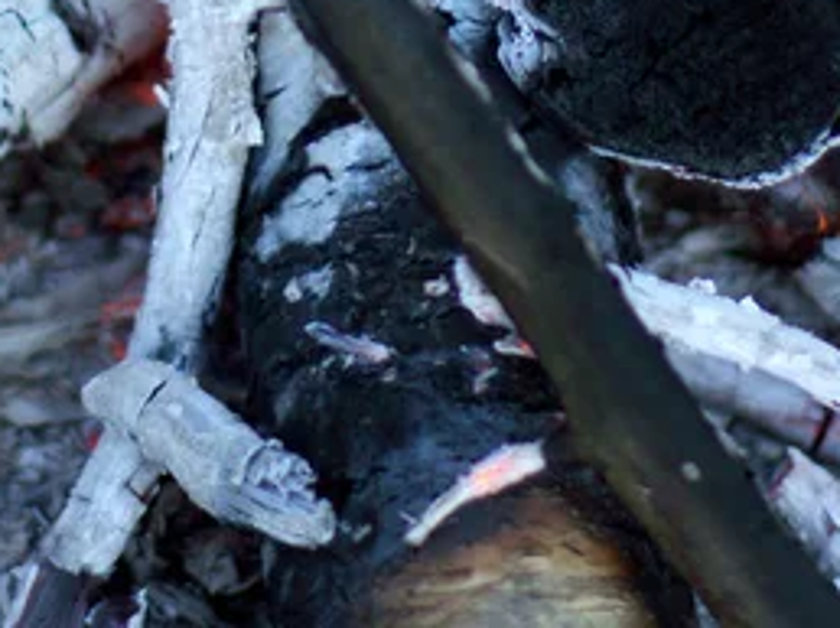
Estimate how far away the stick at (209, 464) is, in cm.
97.5
